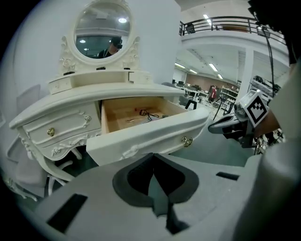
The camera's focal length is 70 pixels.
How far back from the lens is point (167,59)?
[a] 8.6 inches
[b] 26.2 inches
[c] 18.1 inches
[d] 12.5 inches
[b]
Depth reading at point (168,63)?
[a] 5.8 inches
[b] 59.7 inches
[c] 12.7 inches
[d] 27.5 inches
[d]
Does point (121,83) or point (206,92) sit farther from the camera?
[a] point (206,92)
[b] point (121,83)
[a]
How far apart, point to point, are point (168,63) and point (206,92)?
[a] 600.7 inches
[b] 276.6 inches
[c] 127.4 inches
[b]
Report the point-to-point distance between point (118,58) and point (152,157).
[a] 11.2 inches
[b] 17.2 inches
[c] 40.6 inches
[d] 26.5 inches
[d]
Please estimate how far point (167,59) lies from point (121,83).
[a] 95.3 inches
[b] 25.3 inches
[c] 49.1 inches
[b]
